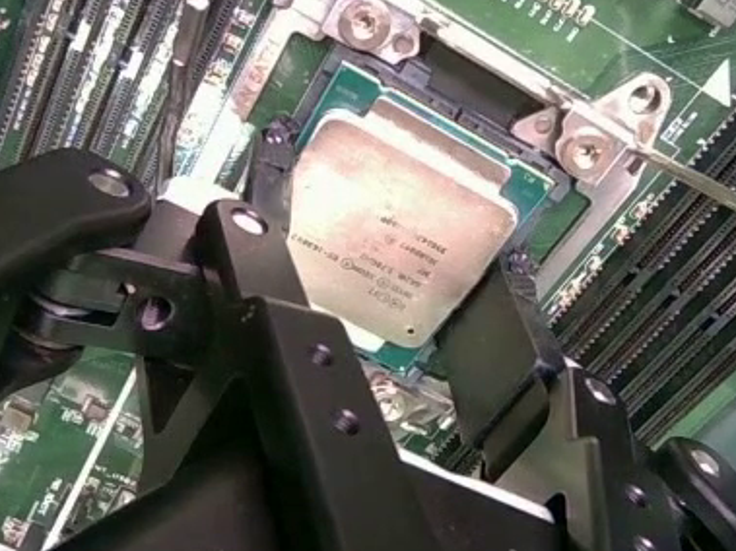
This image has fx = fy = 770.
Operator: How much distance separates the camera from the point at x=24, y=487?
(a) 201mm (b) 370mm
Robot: (a) 201mm
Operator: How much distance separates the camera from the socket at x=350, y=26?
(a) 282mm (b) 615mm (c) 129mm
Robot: (c) 129mm
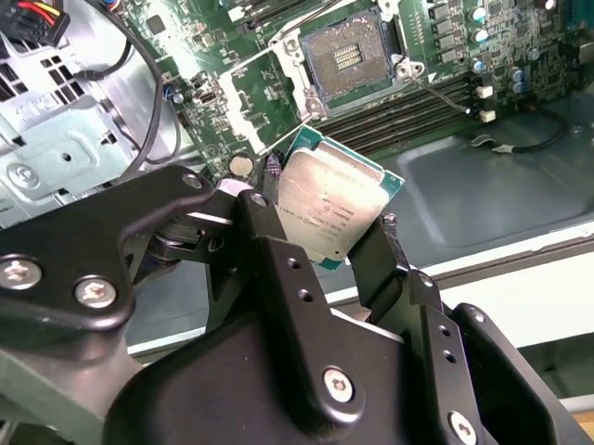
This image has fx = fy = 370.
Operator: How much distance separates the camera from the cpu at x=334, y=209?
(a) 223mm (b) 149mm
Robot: (b) 149mm
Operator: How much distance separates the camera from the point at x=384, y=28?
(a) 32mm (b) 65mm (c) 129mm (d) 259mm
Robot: (d) 259mm
